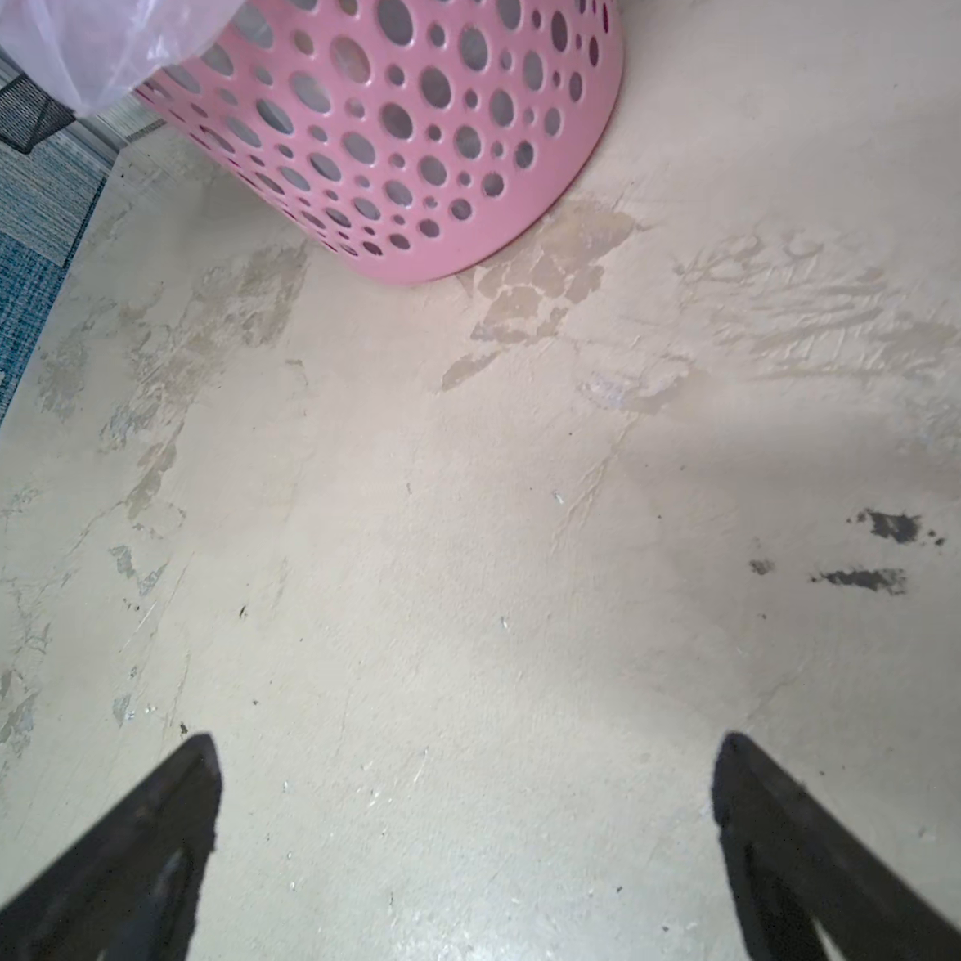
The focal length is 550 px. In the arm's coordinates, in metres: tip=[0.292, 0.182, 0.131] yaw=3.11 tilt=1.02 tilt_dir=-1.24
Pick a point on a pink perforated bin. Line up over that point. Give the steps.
Pink perforated bin: at (406, 107)
Spot straight below the gripper: (634, 767)
Offset right in the image ≈ -0.029 m
Offset up in the image ≈ 0.206 m
Image right, in the arm's axes = (cos(yaw), sin(yaw)) = (cos(3.11), sin(3.11)) = (-1.000, 0.032)
Image up, in the arm's axes = (-sin(yaw), cos(yaw)) = (-0.032, -1.000)
Move = offset right × image right + offset up × image up = -0.029 × (-1.000, 0.032) + 0.206 × (-0.032, -1.000) = (0.022, -0.207) m
Goal = tip + move = (0.292, 0.182) + (0.022, -0.207) = (0.314, -0.025) m
Distance to move = √(0.022² + (-0.207)²) = 0.208 m
Lined up before the move (within 0.02 m)? 0.208 ≥ 0.02, so no
